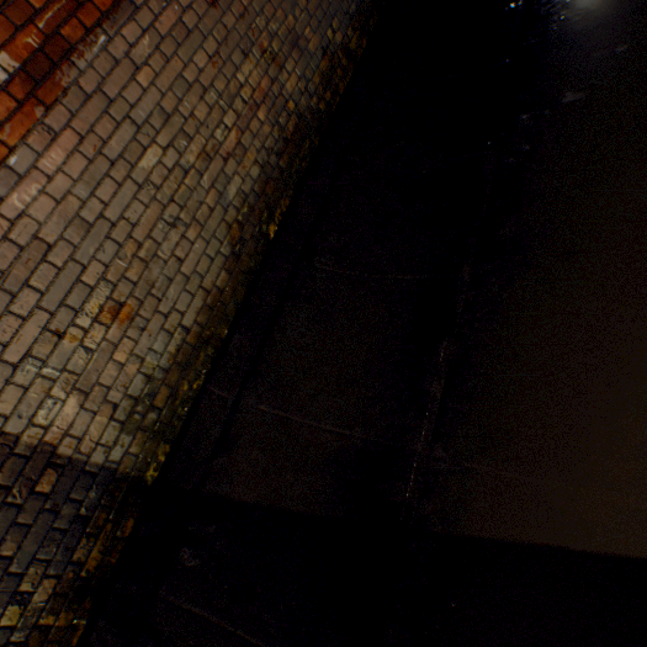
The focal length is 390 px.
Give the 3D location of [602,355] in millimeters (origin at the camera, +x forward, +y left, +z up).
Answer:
(2064, -1515, -176)

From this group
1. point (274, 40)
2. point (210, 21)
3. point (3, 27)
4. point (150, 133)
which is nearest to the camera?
point (3, 27)

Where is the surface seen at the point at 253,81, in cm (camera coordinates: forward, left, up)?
(324, 56, 193)

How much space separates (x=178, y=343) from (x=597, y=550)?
2.61m

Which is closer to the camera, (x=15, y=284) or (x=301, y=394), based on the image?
(x=15, y=284)

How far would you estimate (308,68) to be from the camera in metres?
3.72

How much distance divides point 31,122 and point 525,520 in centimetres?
324

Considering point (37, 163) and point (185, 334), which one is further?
point (185, 334)

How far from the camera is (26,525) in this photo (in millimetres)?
2125

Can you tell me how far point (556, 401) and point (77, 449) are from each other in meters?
2.69

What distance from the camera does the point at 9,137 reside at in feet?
6.82

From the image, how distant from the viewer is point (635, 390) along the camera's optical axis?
190 cm

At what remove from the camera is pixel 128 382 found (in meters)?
2.51

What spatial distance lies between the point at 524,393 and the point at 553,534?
0.73 metres

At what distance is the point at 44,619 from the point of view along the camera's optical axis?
85.9 inches

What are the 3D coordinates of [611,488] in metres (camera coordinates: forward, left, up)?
(1.76, -1.35, -0.77)

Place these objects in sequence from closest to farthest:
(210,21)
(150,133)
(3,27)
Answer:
1. (3,27)
2. (150,133)
3. (210,21)

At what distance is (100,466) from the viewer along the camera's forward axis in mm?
2389

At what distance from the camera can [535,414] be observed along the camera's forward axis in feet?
6.94

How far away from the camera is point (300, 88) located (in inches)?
143

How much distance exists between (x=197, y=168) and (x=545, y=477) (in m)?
2.91

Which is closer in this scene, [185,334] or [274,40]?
[185,334]

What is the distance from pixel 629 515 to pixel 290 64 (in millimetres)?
4007
